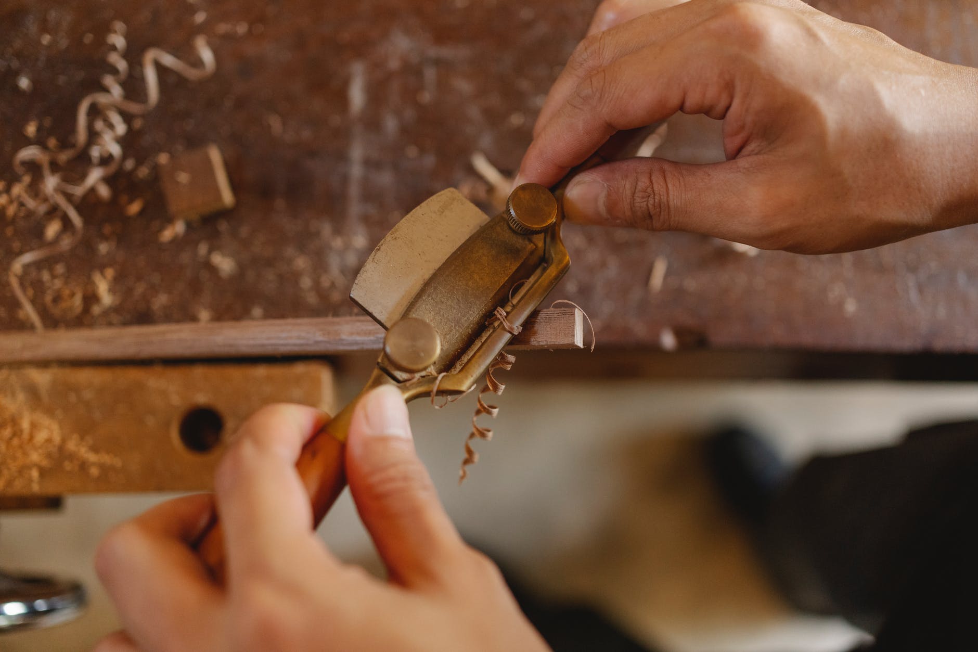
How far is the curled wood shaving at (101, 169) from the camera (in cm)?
61.2
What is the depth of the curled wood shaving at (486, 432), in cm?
53.0
